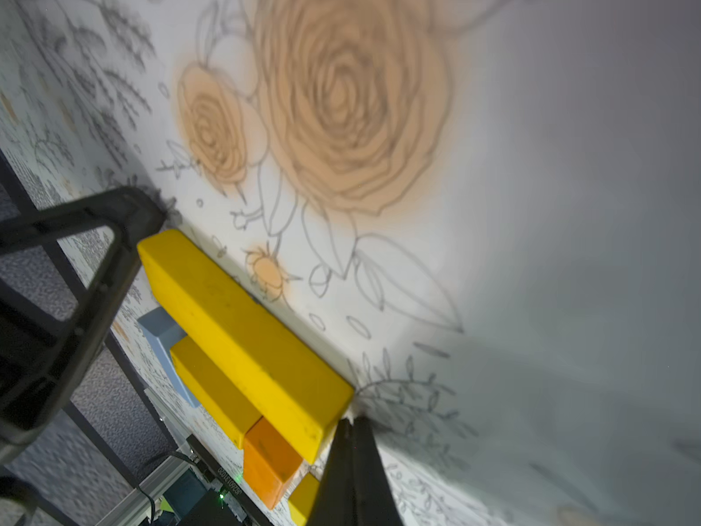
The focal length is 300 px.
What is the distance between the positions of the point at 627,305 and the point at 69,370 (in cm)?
14.5

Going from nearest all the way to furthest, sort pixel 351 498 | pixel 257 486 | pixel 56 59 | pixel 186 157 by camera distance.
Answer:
pixel 351 498 → pixel 186 157 → pixel 56 59 → pixel 257 486

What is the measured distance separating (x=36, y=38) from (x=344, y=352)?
0.164m

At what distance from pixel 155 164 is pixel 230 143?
48 millimetres

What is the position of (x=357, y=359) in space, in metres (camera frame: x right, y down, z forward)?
(0.002, 0.024, 0.081)

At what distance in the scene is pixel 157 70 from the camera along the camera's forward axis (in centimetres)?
7.7

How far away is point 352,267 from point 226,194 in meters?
0.044

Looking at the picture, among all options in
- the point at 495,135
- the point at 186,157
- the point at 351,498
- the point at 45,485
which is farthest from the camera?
the point at 45,485

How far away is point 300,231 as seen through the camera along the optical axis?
72 millimetres

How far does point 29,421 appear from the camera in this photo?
9.3cm

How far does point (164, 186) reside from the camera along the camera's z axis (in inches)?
4.15

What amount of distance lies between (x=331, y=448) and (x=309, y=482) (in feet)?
0.295

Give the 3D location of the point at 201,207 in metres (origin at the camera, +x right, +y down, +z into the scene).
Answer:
(-0.048, -0.017, 0.096)

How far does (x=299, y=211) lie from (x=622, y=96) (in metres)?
0.055

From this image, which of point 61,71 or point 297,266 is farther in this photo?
point 61,71

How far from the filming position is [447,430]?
7.1cm

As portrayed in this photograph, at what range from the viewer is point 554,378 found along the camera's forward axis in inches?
1.93

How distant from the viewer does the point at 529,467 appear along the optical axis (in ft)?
0.201

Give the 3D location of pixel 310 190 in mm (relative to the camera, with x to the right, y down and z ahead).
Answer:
(-8, -14, 63)

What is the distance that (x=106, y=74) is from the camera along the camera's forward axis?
95 mm

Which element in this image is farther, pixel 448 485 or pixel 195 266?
pixel 195 266

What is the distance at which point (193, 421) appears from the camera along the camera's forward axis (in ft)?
1.094

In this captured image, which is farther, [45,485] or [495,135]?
[45,485]
